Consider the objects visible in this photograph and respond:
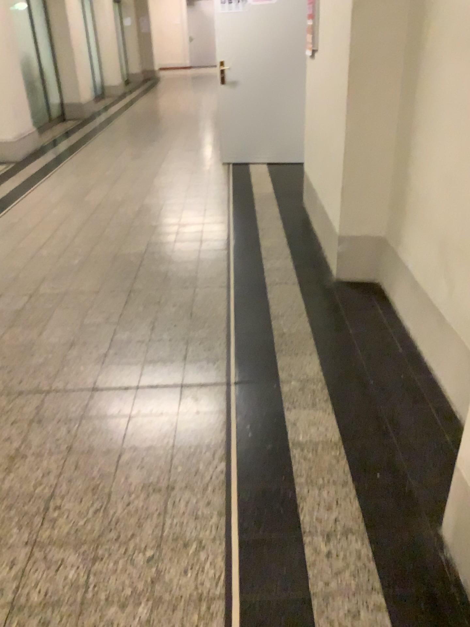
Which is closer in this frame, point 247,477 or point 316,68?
point 247,477

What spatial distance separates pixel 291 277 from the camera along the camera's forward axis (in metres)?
3.30

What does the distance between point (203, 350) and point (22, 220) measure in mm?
2913

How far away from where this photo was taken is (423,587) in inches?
57.9

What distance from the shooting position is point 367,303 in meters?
2.98

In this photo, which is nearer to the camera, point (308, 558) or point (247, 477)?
point (308, 558)

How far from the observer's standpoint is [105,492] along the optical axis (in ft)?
6.01

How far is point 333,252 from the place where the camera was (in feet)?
10.8

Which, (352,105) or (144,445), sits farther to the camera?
(352,105)

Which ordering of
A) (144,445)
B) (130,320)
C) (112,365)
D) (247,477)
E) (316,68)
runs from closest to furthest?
(247,477)
(144,445)
(112,365)
(130,320)
(316,68)

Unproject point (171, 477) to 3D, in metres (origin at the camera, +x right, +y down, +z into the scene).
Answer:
(-0.22, 0.61, 1.88)

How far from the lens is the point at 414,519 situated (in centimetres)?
168

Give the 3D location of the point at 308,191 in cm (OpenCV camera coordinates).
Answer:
(58, -89, 405)

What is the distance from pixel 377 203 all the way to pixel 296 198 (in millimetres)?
1902

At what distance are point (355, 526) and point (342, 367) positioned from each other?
881 millimetres

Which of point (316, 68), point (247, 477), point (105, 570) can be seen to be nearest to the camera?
point (105, 570)

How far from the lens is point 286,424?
6.90 feet

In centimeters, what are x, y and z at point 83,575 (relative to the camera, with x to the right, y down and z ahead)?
(-44, 79, 155)

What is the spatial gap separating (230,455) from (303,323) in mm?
1036

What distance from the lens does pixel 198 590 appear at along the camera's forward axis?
1485 millimetres

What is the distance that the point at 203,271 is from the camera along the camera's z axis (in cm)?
346

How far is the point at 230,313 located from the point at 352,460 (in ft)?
4.04

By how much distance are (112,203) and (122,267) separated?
160 centimetres
